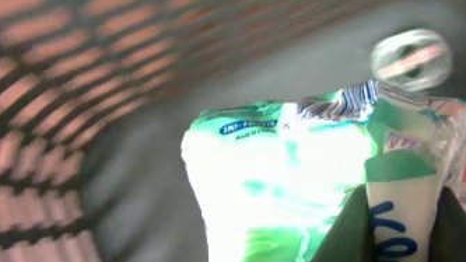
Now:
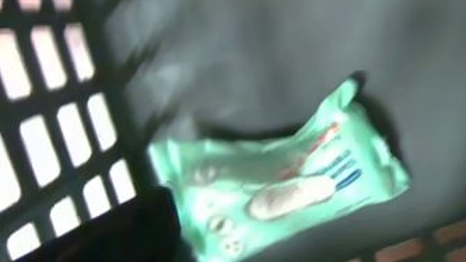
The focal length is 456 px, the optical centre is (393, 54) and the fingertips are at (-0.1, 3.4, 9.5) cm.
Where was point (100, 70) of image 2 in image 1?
[104, 261]
